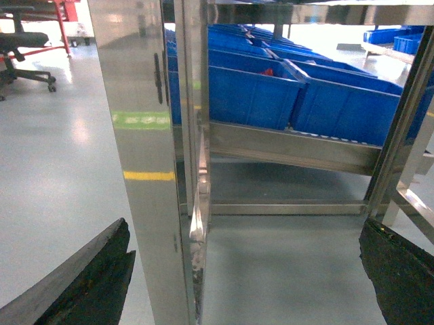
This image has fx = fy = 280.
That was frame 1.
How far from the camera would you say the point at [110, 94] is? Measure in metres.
0.163
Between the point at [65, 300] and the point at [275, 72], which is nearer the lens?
point at [65, 300]
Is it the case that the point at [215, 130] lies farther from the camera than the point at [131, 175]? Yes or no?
yes
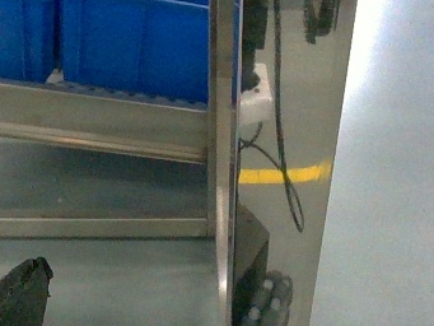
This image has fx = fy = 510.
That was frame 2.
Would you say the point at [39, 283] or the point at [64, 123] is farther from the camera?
point at [64, 123]
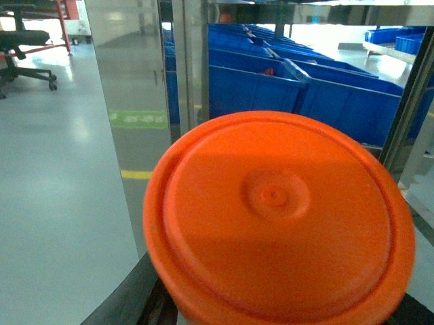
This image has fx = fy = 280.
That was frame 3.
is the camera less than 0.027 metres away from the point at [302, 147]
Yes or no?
no
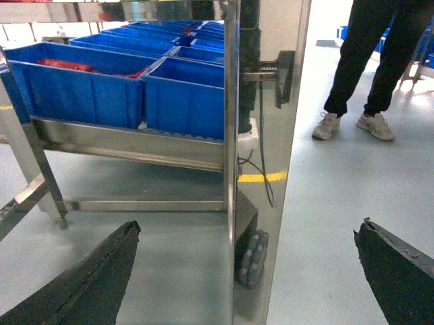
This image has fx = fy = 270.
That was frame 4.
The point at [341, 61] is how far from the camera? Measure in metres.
1.419
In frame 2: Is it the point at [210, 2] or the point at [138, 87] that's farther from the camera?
point at [138, 87]
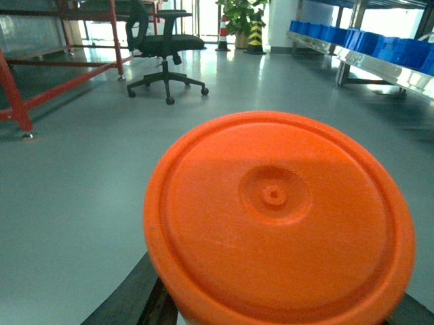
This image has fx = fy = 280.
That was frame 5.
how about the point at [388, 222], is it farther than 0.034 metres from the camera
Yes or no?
yes
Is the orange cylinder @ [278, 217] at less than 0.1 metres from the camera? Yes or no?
yes
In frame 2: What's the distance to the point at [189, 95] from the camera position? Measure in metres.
0.903
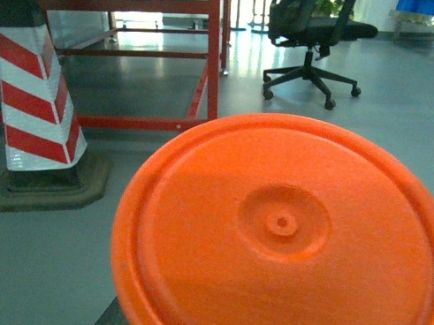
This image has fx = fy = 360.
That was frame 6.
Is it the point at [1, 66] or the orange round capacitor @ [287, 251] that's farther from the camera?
point at [1, 66]
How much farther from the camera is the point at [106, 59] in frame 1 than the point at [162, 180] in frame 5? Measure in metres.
0.087
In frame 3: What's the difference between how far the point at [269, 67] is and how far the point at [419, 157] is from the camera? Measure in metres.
0.306
